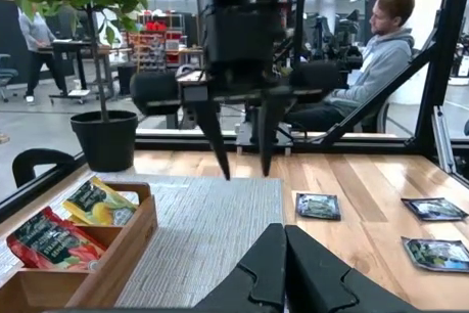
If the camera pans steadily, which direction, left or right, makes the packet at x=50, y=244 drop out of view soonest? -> right
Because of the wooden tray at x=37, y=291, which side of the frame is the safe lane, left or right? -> right
